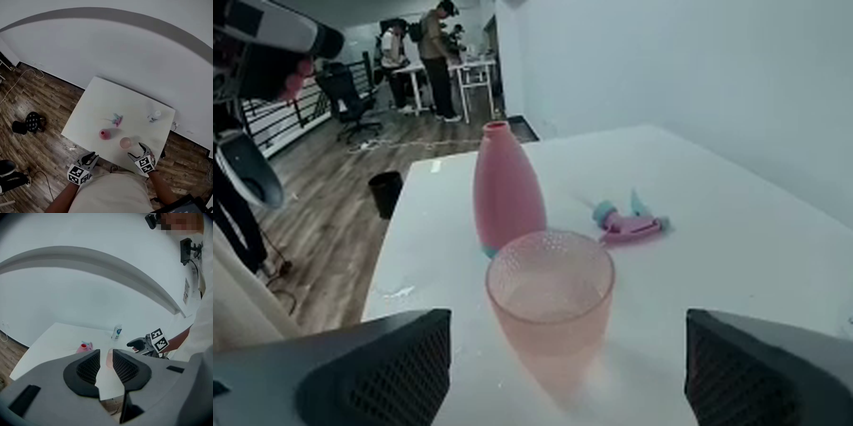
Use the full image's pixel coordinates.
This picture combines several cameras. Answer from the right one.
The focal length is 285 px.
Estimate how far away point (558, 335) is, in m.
0.141
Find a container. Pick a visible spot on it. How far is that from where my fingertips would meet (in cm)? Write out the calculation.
Where the fingertips would meet: at (544, 308), depth ≈ 10.7 cm
Container: at (509, 184), depth ≈ 28.7 cm
Forward = object depth - fingertip depth = 28.7 - 10.7 = 18.0 cm
Right of the fingertips ≈ -4.7 cm
Down from the fingertips ≈ -4.2 cm
Total distance = √(forward² + right² + down²) = √(18.0² + (-4.7)² + (-4.2)²) = 19.1 cm
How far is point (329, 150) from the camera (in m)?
3.072
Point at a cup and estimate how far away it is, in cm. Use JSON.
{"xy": [550, 296], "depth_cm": 21.1}
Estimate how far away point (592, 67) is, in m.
1.212
